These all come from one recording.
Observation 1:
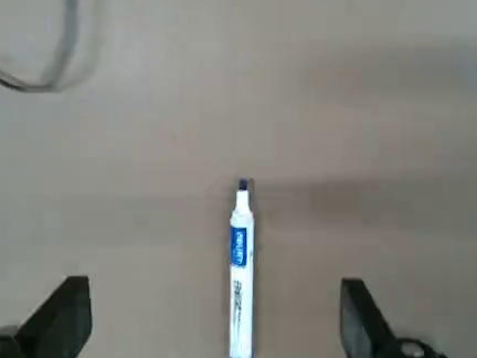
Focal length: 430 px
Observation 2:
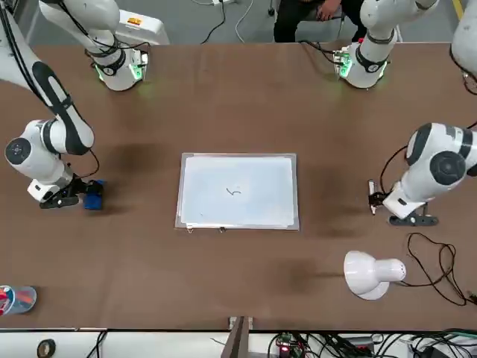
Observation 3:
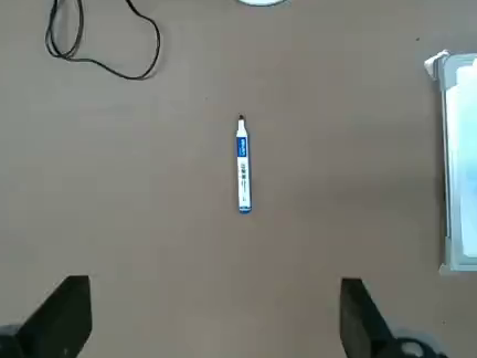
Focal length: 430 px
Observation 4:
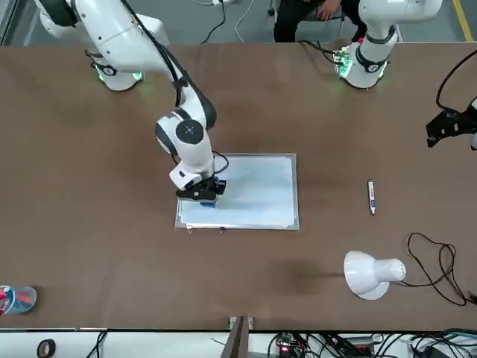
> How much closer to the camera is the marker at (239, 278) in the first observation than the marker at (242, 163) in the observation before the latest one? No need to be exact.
30 centimeters.
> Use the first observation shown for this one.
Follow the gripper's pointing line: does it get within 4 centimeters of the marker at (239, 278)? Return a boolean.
False
